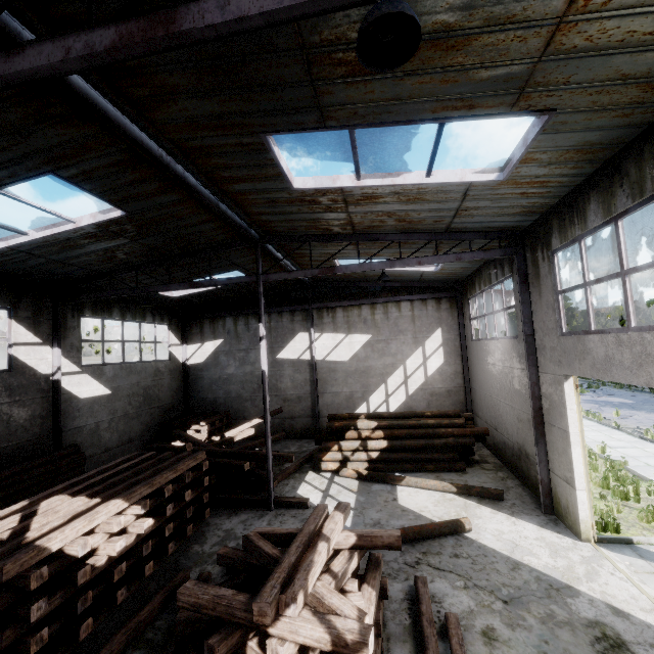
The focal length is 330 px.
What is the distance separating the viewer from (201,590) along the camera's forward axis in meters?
4.46

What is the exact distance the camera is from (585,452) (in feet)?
25.6

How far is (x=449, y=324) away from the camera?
17.2 meters

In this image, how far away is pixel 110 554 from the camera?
637cm

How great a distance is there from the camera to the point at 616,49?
12.2ft

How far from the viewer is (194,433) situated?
1625cm

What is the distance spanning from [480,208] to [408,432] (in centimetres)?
858

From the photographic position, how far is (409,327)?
689 inches

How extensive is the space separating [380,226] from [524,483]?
9496 millimetres

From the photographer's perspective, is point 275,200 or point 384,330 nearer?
point 275,200

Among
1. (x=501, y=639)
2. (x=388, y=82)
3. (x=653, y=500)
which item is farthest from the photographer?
(x=653, y=500)

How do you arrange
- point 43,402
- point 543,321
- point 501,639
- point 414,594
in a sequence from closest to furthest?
point 501,639
point 414,594
point 543,321
point 43,402

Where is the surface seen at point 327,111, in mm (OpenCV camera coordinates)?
(8, -3230, 4910)

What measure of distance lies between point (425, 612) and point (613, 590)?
373 cm

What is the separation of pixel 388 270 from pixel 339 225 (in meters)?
5.80

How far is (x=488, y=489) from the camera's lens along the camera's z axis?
995cm

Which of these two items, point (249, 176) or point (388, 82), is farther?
point (249, 176)

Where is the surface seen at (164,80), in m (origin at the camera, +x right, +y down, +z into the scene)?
(-2.20, -3.34, 4.42)

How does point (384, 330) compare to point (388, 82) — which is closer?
point (388, 82)

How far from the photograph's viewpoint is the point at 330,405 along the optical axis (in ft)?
59.0

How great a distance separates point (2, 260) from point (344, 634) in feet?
40.6

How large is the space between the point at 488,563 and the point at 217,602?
593 centimetres

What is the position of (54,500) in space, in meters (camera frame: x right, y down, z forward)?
(-5.83, 3.71, 7.00)
